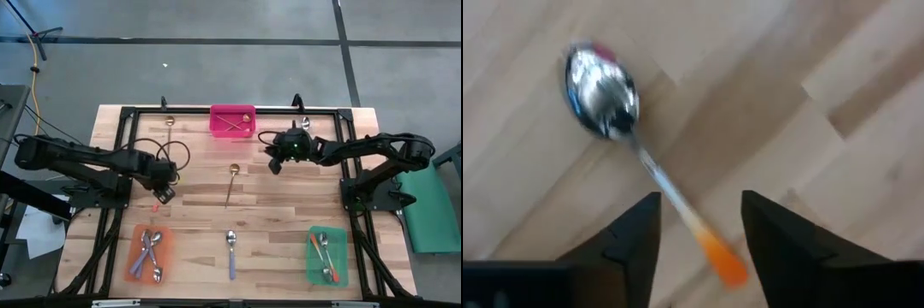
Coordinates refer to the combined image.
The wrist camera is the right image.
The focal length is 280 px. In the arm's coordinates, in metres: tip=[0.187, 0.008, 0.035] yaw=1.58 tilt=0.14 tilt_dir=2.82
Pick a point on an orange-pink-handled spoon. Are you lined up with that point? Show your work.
Orange-pink-handled spoon: at (648, 167)
Spot straight below the gripper: (695, 174)
Gap right in the picture ≈ -0.025 m
Gap up in the picture ≈ 0.004 m
Picture right, in the arm's axes = (cos(yaw), sin(yaw)) = (cos(1.58), sin(1.58)) = (-0.009, 1.000)
Picture up, in the arm's axes = (-sin(yaw), cos(yaw)) = (-1.000, -0.009)
Move = gap right × picture right + gap up × picture up = -0.025 × (-0.009, 1.000) + 0.004 × (-1.000, -0.009) = (-0.004, -0.025) m
New position = tip + move = (0.187, 0.008) + (-0.004, -0.025) = (0.183, -0.017) m
Length of the move = √((-0.004)² + (-0.025)²) = 0.025 m
Lined up (within 0.02 m)? 0.025 ≥ 0.02, so no
